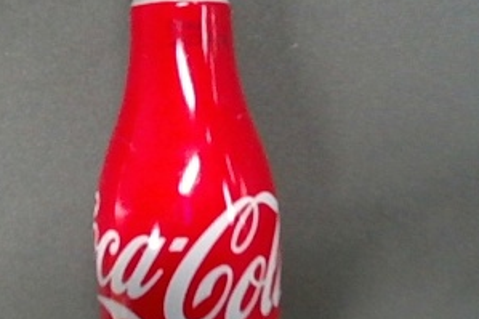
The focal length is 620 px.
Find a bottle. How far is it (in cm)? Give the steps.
Pixel: (186, 226)
Opposite edges: (96, 231), (278, 221)
Size in the image = sqrt((278 - 96)^2 + (231 - 221)^2) = 182 px
Real size ≈ 4.5 cm
Distance from the camera = focal length * real size / size in the image = 620 * 4.5 / 182 = 15.3 cm
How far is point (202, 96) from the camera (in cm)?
14.8
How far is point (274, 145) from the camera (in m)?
0.196
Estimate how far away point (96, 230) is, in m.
0.157
